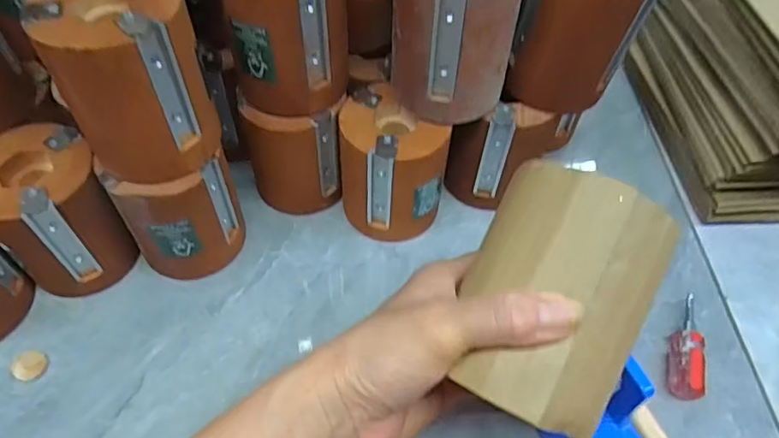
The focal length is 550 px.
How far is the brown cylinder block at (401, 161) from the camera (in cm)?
42.1
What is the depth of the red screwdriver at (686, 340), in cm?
39.1
